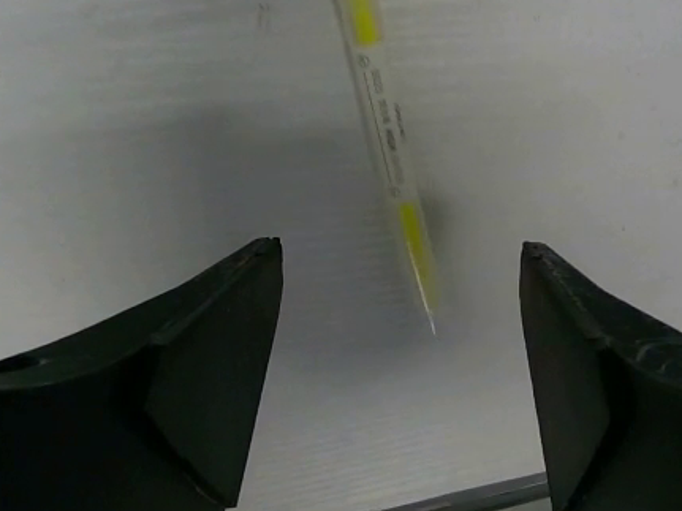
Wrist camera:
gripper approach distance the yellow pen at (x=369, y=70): 5.2 centimeters
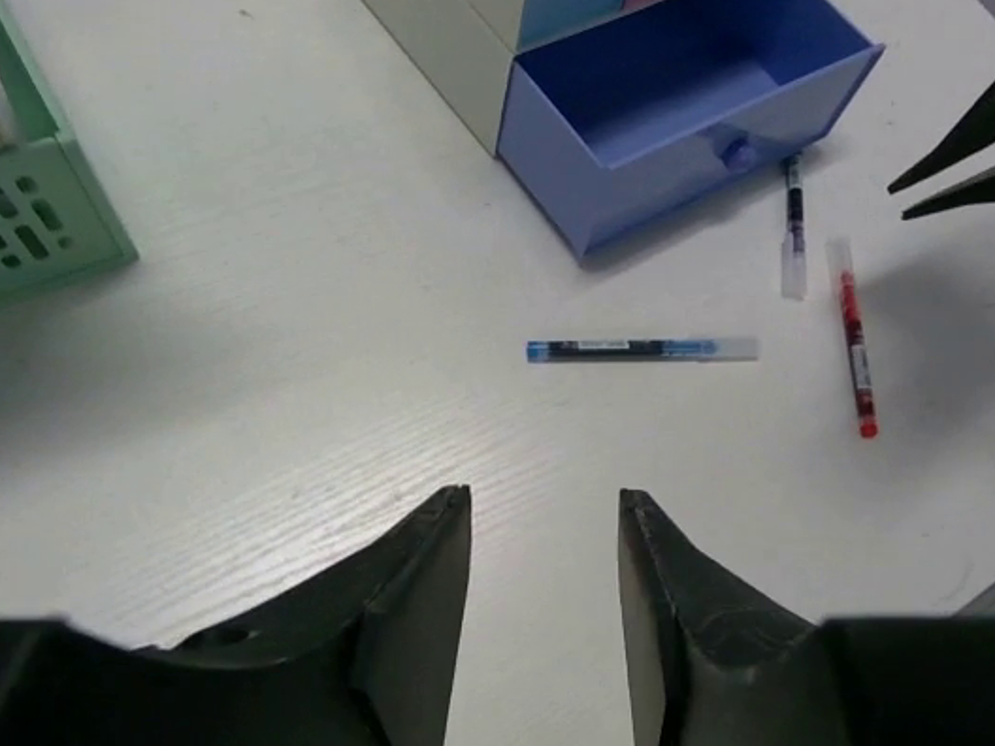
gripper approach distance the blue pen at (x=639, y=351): 22.0 centimeters
